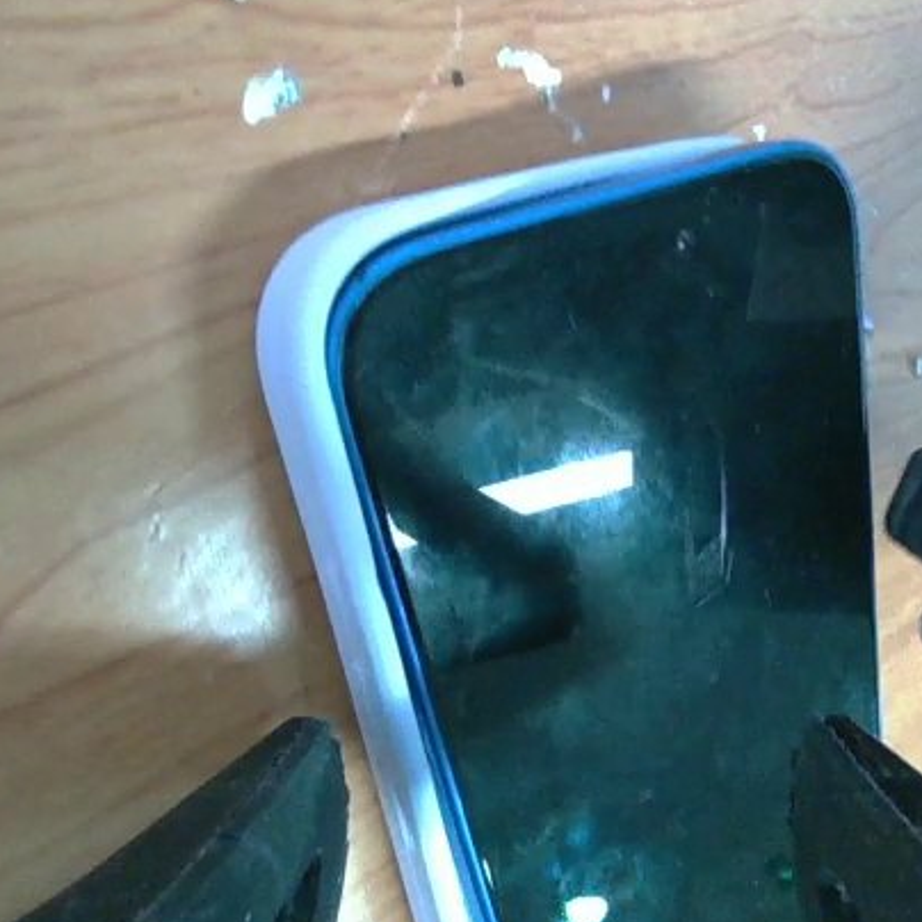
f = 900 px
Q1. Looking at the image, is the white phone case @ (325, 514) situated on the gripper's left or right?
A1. Left.

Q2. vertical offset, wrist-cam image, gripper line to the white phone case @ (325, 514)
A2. 3.0 centimetres up.

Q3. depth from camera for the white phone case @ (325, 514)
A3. 8.4 centimetres.

